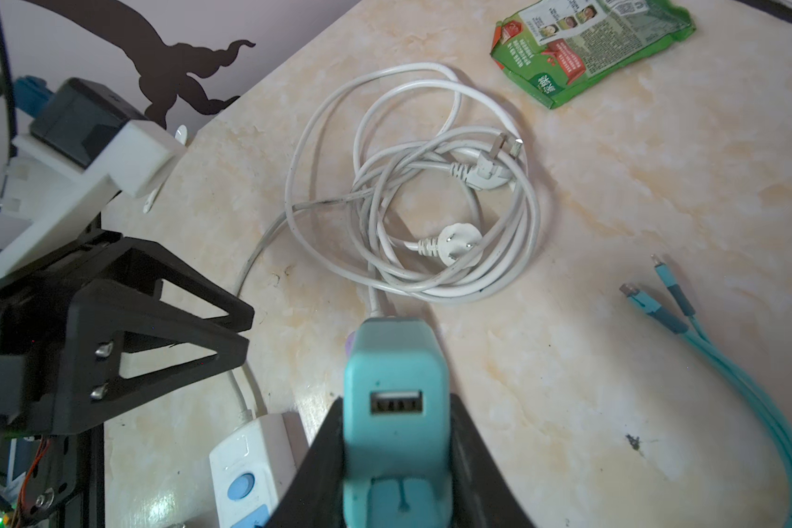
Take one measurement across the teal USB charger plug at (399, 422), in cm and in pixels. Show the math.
Actual size ≈ 2.5 cm
Edge pixels: (343, 422), (450, 422)
Size in the image = 450 − 343 = 107 px
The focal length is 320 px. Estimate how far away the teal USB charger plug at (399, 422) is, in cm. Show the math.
Distance from the camera = focal length × actual size ÷ size in the image = 320 × 2.5 ÷ 107 = 7.5 cm
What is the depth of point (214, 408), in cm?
28.9
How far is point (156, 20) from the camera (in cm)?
41.5
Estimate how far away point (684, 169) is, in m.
0.235
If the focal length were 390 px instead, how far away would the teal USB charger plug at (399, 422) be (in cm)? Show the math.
Distance from the camera = focal length × actual size ÷ size in the image = 390 × 2.5 ÷ 107 = 9.1 cm
